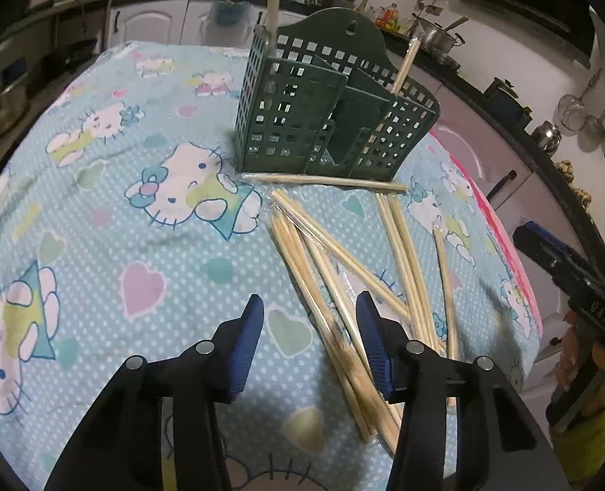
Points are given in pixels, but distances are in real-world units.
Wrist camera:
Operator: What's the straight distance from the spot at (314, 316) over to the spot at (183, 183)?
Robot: 5.5 inches
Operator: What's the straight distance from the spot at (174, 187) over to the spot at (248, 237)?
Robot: 2.9 inches
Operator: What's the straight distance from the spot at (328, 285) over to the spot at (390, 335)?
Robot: 3.3 inches
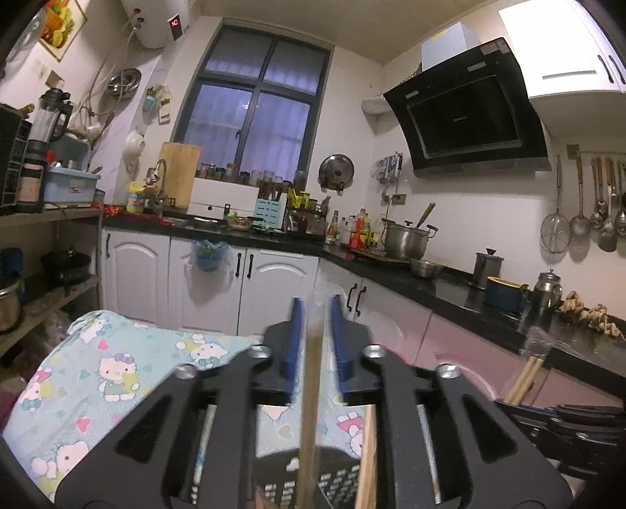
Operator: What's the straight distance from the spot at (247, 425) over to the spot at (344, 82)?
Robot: 93.9 inches
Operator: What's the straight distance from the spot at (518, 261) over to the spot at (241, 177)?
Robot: 71.6 inches
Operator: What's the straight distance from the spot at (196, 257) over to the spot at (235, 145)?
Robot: 42.5 inches
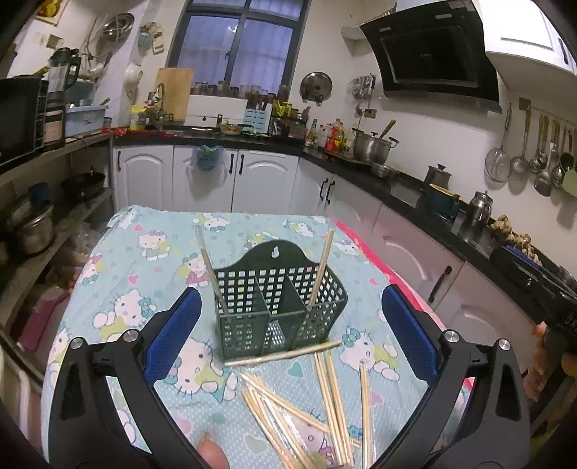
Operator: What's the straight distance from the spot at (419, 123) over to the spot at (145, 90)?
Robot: 80.7 inches
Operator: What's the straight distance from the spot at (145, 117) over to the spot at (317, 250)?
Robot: 65.6 inches
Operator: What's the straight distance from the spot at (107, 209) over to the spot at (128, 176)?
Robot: 10.6 inches
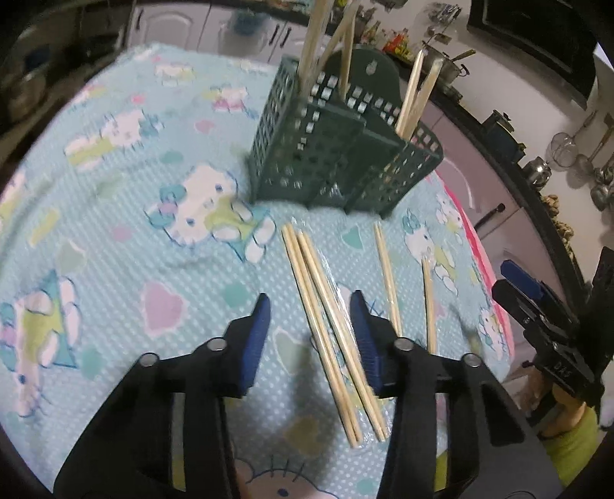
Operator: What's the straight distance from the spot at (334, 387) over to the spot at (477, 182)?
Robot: 24.9 inches
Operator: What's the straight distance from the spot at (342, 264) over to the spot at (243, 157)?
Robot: 6.0 inches
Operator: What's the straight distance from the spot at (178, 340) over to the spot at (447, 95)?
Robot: 42.6 inches
